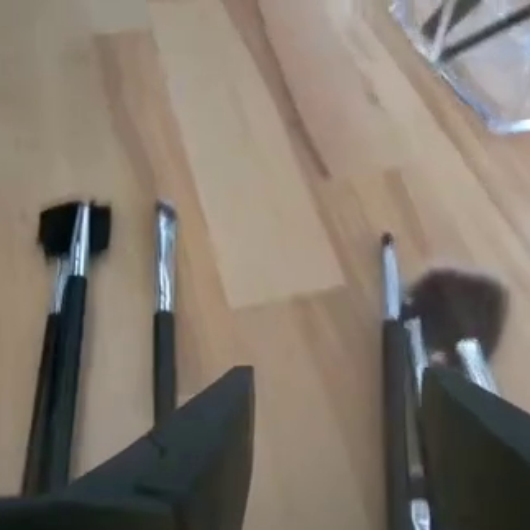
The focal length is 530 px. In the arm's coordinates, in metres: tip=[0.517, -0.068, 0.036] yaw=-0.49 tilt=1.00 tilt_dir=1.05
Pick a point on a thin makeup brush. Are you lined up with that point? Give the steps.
Thin makeup brush: at (163, 210)
Spot straight below the gripper: (321, 467)
Offset right in the image ≈ -0.055 m
Offset up in the image ≈ 0.088 m
Image right, in the arm's axes = (cos(yaw), sin(yaw)) = (cos(-0.49), sin(-0.49)) = (0.882, -0.471)
Image up, in the arm's axes = (-sin(yaw), cos(yaw)) = (0.471, 0.882)
Move = offset right · image right + offset up · image up = -0.055 · (0.882, -0.471) + 0.088 · (0.471, 0.882) = (-0.007, 0.104) m
New position = tip + move = (0.517, -0.068) + (-0.007, 0.104) = (0.510, 0.036) m
Distance to move = √((-0.007)² + 0.104²) = 0.104 m
Lined up (within 0.02 m)? 0.104 ≥ 0.02, so no
